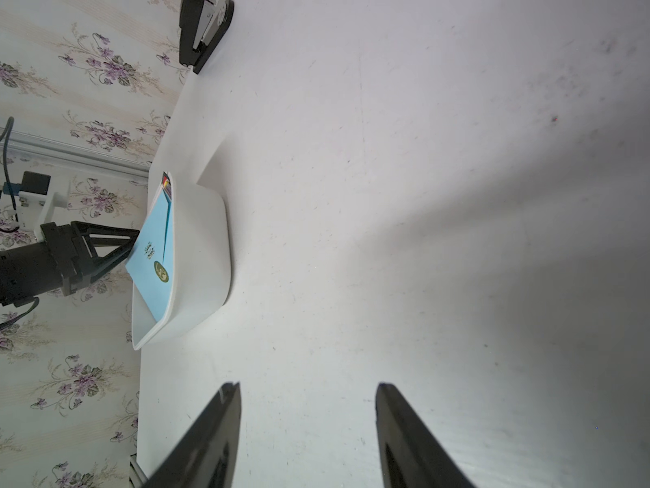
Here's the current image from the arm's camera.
Report the depth value at the surface at <269, 351>. Reply in plain English.
It's 23.4 centimetres away.
Checking: how far is the surface at <376, 455> from my camera right now? Reply in plain English.
Approximately 15.2 centimetres.
For my depth test, please say which of the surface at <588, 19> and the surface at <353, 468> is the farther object. Reply in plain English.
The surface at <353, 468> is further away.
If I'm looking through this camera, how far away is the surface at <540, 284>? Reply in plain English.
About 11.0 centimetres.
Estimate the distance between the camera and the surface at <345, 312>. Reply in plain English.
About 17.6 centimetres.
What's the distance from my viewpoint to the surface at <441, 406>? Reply in plain English.
Its depth is about 13.1 centimetres.
Between the surface at <588, 19> and the surface at <353, 468>, what's the distance? Reply in plain English.
The distance is about 21.9 centimetres.
